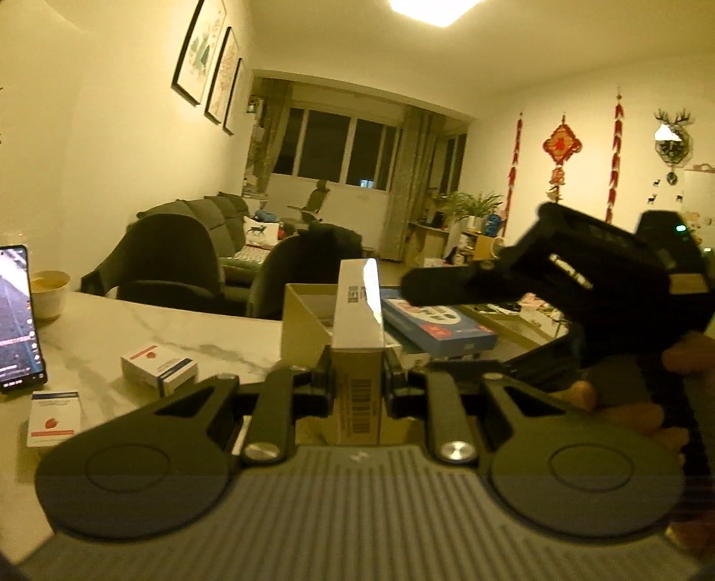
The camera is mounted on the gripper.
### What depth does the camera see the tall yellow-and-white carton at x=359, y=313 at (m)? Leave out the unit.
0.13

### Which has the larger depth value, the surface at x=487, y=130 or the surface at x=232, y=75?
surface at x=487, y=130

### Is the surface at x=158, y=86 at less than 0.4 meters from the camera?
No

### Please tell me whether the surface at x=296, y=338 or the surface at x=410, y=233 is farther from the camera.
surface at x=410, y=233

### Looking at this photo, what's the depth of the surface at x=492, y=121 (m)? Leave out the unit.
3.63

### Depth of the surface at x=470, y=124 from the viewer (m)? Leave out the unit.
4.17

